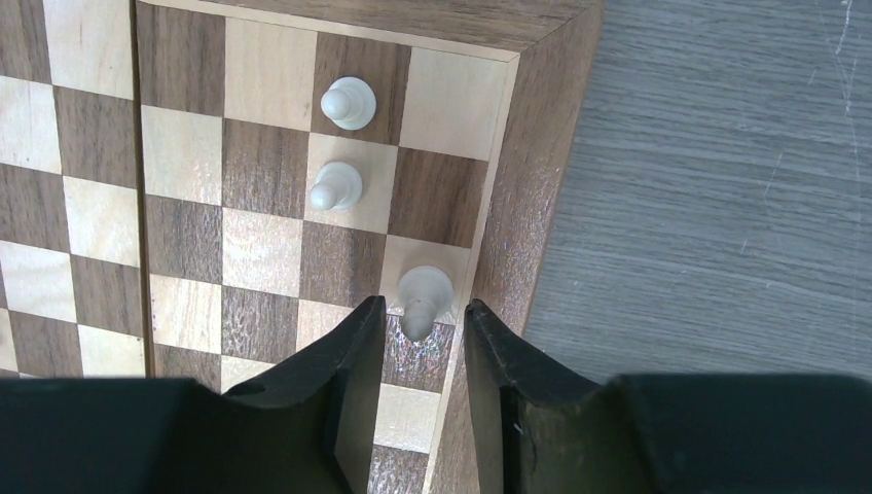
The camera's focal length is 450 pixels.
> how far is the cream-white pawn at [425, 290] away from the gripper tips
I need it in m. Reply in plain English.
From the end effector fingertips to the cream-white pawn at [425, 290] it is 0.005 meters.
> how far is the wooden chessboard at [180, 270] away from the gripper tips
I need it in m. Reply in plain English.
From the end effector fingertips to the wooden chessboard at [180, 270] it is 0.093 meters.
